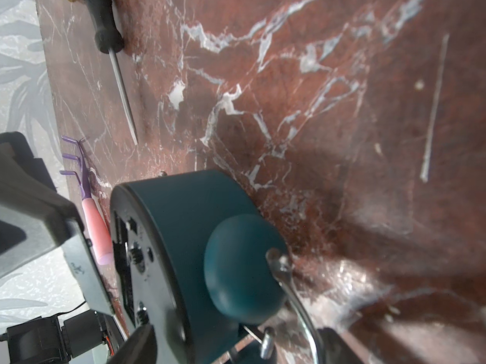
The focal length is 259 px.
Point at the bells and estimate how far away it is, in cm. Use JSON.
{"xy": [243, 268], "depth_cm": 8.3}
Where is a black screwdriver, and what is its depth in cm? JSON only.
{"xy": [105, 29], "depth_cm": 20.3}
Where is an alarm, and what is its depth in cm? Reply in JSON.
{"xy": [191, 212], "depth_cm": 10.5}
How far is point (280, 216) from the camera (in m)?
0.116
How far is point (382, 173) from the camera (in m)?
0.080
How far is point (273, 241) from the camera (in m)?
0.091
